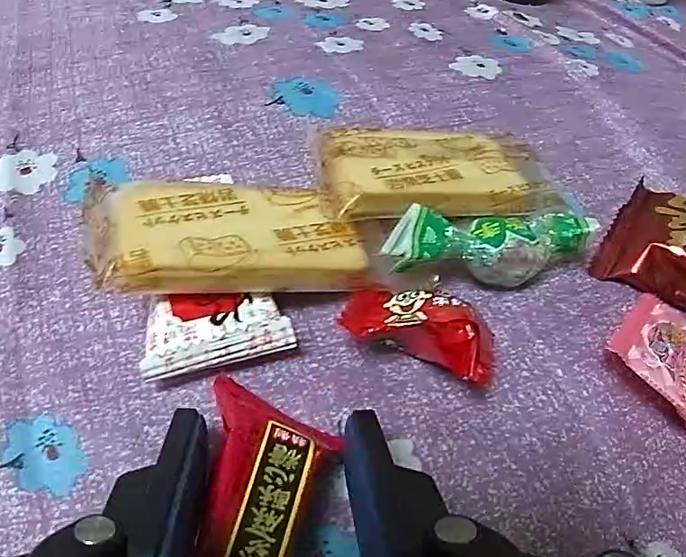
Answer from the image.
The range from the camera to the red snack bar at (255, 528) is 101 mm.
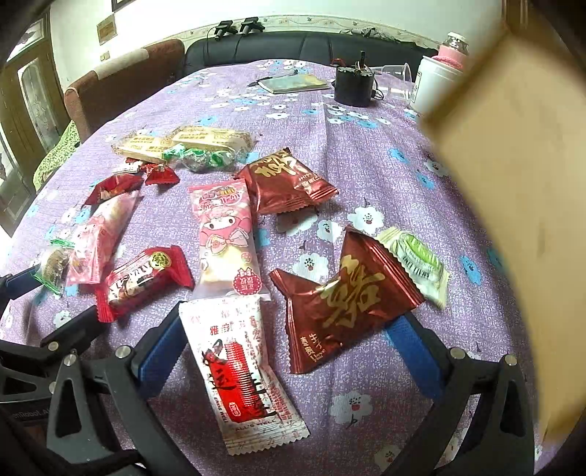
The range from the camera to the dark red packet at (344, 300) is 90 mm.
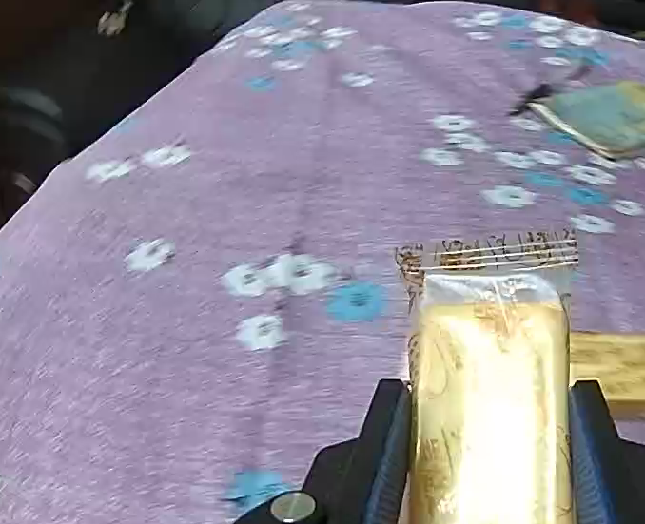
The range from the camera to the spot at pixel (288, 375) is 212 mm.
